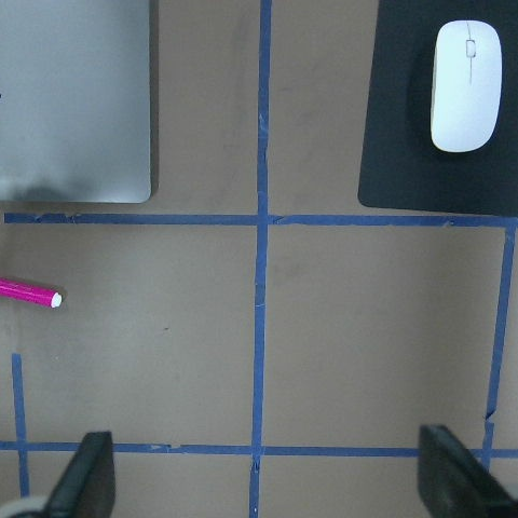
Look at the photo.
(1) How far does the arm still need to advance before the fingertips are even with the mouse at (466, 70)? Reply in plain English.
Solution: Along the tool axis, the mouse at (466, 70) sits beyond the tool tip by 29.8 cm.
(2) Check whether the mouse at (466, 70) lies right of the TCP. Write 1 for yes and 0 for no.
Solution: 1
